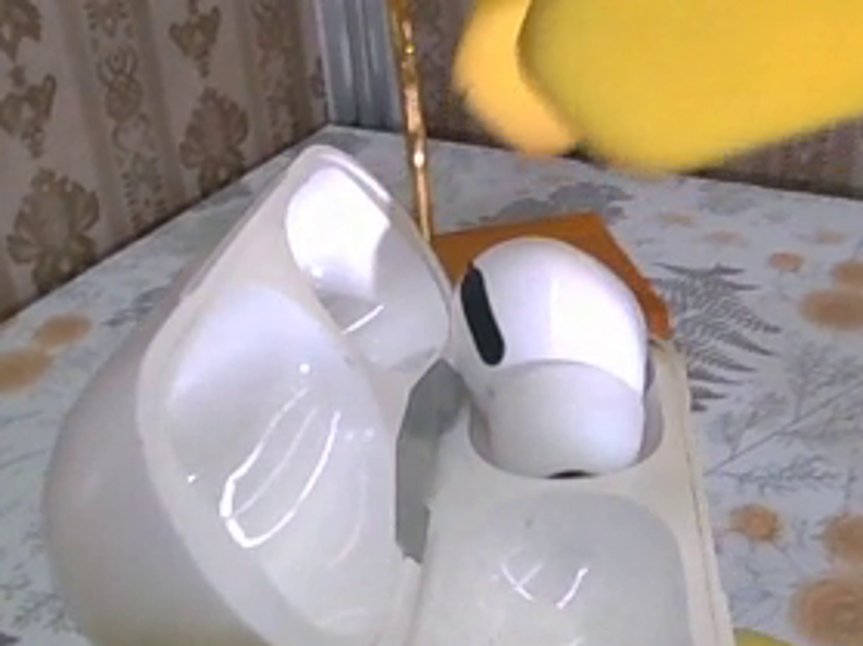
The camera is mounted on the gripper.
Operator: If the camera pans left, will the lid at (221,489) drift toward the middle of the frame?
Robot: Yes
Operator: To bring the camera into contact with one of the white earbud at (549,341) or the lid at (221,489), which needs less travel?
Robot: The lid
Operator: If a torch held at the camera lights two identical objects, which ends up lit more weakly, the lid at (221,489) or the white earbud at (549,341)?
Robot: The white earbud
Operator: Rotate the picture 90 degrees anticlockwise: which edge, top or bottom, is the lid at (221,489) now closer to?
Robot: Bottom
